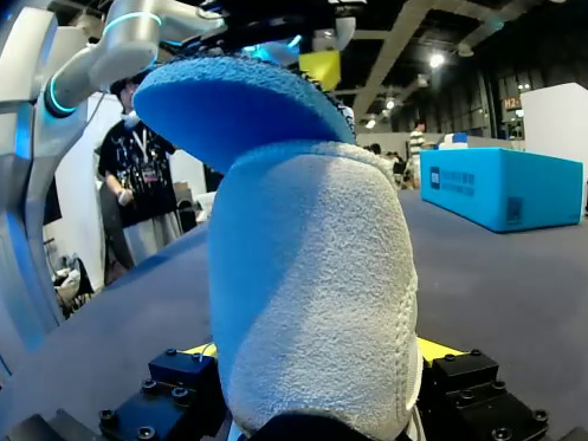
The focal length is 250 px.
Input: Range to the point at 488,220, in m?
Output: 0.330 m
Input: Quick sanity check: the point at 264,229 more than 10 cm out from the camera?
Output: No
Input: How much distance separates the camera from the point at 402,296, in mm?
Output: 60 mm
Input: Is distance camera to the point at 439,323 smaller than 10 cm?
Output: No
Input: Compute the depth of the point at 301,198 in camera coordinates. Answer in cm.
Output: 6.5 cm
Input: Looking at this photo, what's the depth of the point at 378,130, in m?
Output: 6.100 m
